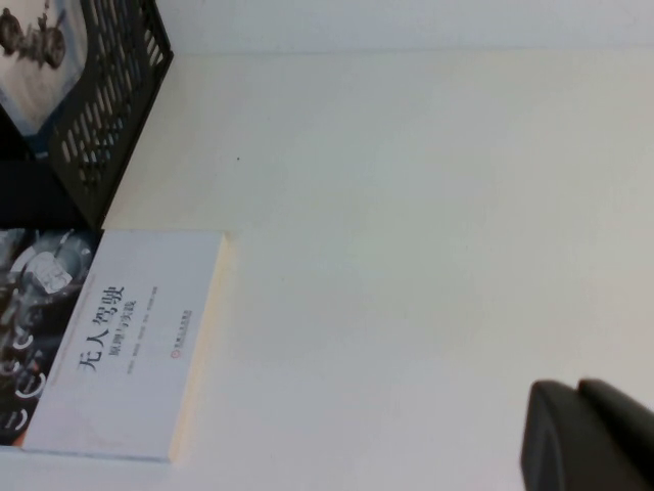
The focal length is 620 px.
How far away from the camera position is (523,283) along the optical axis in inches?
18.77

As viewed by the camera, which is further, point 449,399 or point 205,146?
point 205,146

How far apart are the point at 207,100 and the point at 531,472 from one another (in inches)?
23.21

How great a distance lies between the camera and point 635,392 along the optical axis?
1.372 feet

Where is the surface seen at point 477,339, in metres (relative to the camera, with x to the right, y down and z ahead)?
(0.111, 0.058, 0.453)

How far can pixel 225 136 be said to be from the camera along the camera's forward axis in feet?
2.000

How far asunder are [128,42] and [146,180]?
0.445 feet

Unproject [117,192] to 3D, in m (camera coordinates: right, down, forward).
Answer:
(-0.193, -0.061, 0.578)

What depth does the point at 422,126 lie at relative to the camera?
59.2 cm

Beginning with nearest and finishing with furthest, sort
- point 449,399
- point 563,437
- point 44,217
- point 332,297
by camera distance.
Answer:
point 563,437, point 449,399, point 332,297, point 44,217

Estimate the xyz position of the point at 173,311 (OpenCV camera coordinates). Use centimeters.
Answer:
(-11.9, 4.1, 48.4)

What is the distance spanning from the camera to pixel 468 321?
1.515 ft

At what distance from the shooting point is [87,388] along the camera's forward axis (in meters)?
0.453

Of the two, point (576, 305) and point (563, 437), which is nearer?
point (563, 437)

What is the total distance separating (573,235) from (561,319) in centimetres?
8.1

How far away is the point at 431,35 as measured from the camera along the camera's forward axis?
644 mm

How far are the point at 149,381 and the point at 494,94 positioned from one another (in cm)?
41.4

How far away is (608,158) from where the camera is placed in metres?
0.546

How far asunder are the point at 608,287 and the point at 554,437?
41.0cm

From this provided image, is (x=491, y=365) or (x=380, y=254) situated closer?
(x=491, y=365)

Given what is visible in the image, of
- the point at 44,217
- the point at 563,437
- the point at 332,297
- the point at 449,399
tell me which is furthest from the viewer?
the point at 44,217

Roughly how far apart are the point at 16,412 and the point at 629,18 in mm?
640

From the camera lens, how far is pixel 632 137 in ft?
1.829
